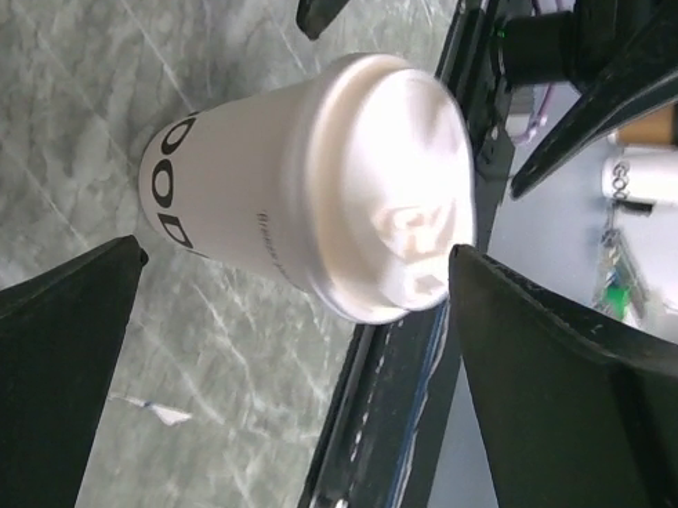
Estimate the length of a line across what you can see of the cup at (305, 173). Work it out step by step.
Real span: about 7.9 cm
Endpoints: (275, 92), (362, 322)
Apparent span = sqrt((362 - 275)^2 + (322 - 92)^2) = 246 px
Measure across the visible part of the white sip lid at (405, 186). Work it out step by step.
Real span: about 7.4 cm
Endpoints: (402, 71), (410, 309)
Apparent span = sqrt((410 - 402)^2 + (309 - 71)^2) = 238 px
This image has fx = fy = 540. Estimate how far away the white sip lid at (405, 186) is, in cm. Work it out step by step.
Depth = focal length * real span / apparent span = 540 * 7.4 / 238 = 16.8 cm
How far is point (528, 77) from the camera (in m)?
0.47
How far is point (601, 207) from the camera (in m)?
0.81
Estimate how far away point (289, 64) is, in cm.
30.0
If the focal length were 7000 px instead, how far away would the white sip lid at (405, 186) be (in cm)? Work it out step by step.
Depth = focal length * real span / apparent span = 7000 * 7.4 / 238 = 217.6 cm
